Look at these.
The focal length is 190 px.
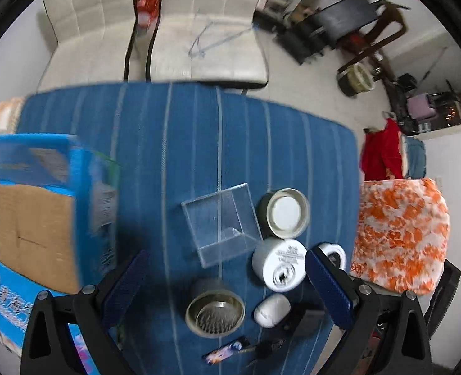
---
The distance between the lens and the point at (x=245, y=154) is 9 inches.
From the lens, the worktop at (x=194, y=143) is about 8 inches away.
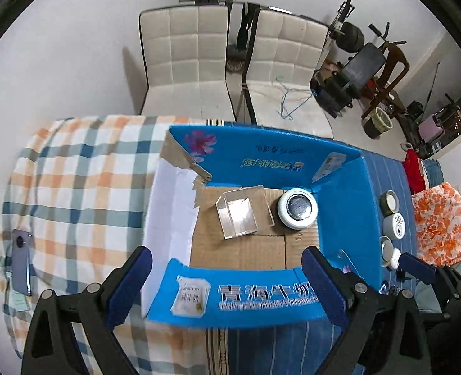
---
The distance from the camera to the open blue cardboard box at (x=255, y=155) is 12 inches.
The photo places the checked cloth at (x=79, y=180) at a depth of 12 inches.
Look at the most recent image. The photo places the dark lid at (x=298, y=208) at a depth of 12 inches.
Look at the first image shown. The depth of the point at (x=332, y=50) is 52 inches.
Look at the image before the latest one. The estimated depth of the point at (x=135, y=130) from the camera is 8 inches.
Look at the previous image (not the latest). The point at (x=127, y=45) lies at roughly 18 inches from the camera.
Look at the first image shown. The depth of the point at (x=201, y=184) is 8 inches.
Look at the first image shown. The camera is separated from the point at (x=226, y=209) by 9 inches.
